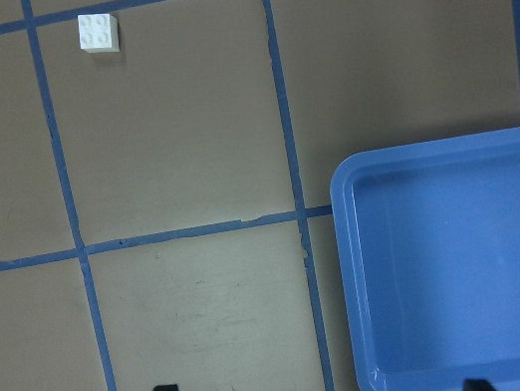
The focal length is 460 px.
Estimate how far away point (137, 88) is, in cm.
47.8
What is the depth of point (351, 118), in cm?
47.4
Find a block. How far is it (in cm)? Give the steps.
Pixel: (98, 29)
Edges: (79, 34), (116, 32)
Apparent span = √((116 − 79)² + (34 − 32)²) = 37 px
Actual span ≈ 3.5 cm
Distance from the camera = focal length × actual span / apparent span = 460 × 3.5 / 37 = 43.5 cm
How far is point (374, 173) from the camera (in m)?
0.470
